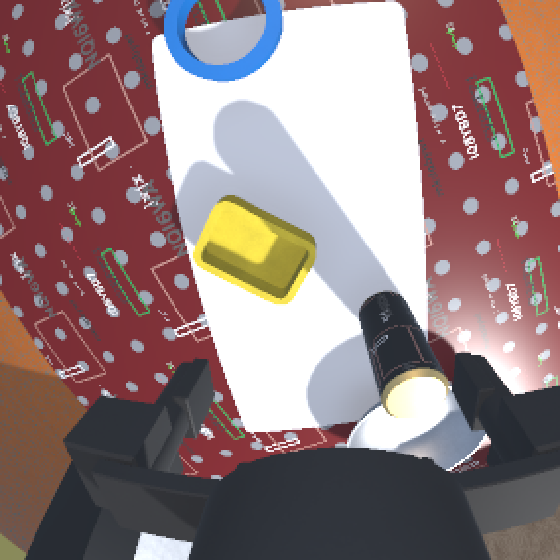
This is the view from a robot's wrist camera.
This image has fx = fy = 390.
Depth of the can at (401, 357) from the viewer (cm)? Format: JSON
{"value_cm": 27.9}
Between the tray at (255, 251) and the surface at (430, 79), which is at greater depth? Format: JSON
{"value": "tray at (255, 251)"}
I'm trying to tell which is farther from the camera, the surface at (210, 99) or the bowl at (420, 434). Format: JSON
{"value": "bowl at (420, 434)"}
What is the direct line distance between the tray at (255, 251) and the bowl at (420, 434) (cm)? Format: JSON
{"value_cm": 33.1}
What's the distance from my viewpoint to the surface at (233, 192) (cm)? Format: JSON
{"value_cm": 34.5}
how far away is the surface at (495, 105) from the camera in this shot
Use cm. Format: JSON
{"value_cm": 29.3}
